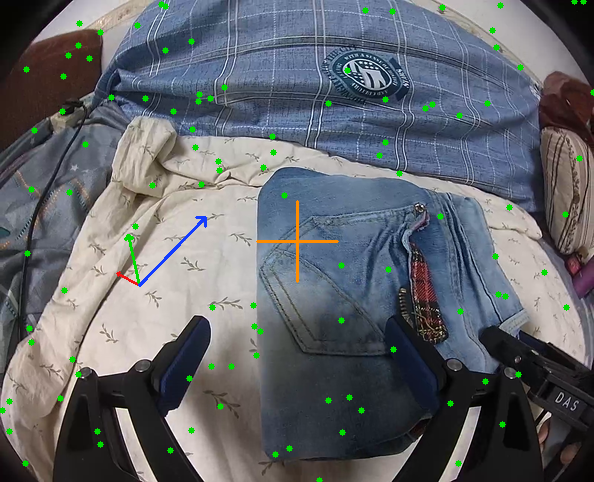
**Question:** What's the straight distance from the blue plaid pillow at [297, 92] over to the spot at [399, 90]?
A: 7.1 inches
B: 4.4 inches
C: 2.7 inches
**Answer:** A

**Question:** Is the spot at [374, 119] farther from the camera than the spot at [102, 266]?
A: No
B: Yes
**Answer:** B

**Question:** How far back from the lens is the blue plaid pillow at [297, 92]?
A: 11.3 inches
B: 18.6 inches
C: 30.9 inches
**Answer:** A

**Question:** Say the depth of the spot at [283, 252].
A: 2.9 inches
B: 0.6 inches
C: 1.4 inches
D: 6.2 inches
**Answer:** D

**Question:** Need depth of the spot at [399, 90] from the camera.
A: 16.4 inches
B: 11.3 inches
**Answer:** B

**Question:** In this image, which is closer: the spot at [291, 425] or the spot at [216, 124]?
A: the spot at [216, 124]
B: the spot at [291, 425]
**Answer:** B

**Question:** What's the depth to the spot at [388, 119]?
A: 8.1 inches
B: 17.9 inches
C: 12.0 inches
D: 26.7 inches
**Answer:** C

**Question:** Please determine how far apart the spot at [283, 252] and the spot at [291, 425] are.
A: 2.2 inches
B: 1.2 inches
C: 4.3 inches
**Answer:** C

